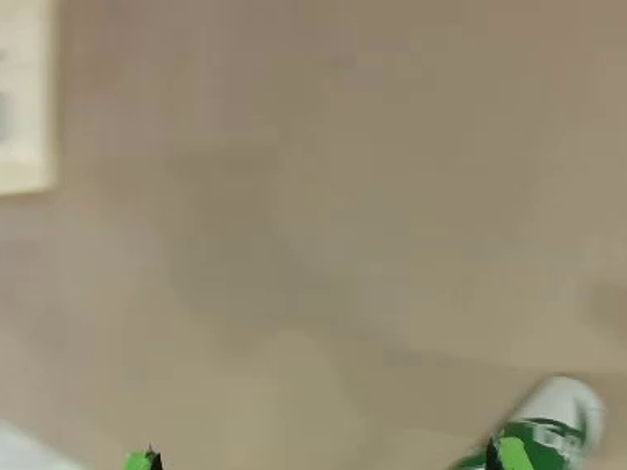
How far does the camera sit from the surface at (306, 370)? 0.430 m
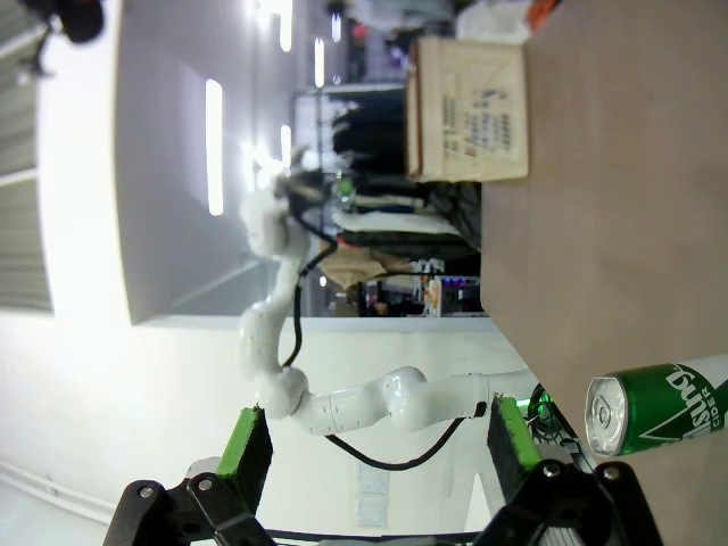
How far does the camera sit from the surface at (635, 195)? 0.357 m
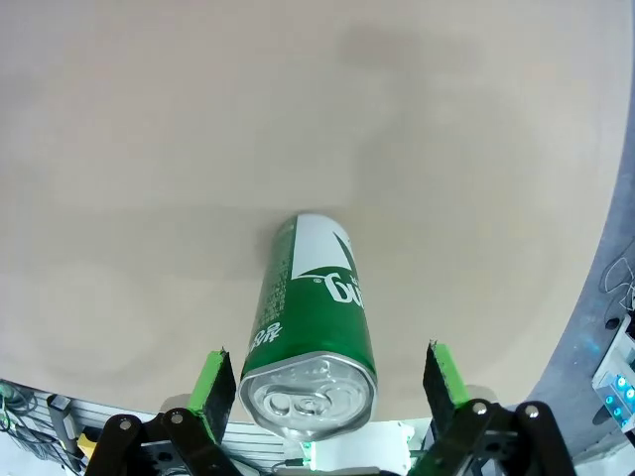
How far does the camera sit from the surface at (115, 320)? 0.254 m
